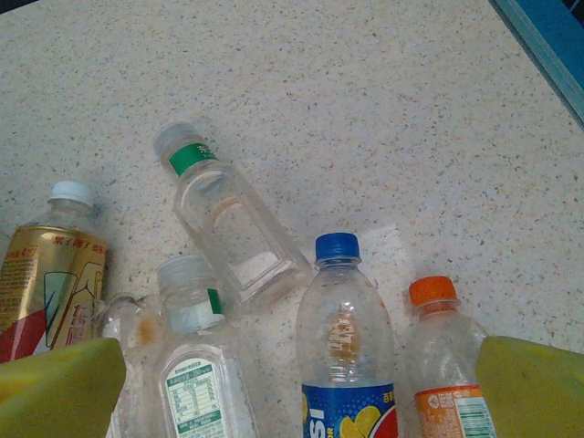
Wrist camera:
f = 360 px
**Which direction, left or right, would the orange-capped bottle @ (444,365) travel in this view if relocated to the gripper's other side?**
left

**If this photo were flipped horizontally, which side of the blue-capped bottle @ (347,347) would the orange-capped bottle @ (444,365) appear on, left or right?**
left

